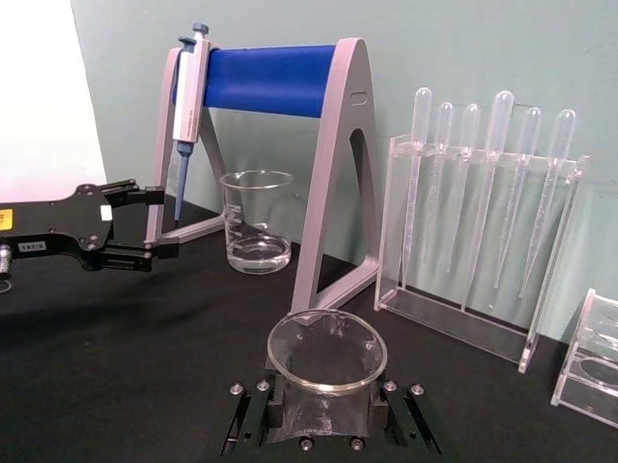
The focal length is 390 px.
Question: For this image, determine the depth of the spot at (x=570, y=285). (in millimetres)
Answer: Roughly 362mm from the viewpoint.

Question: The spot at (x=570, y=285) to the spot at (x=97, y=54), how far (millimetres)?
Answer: approx 939mm

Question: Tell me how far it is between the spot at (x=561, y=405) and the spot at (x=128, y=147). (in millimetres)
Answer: Approximately 880mm.

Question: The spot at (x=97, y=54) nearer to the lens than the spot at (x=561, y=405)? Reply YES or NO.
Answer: NO

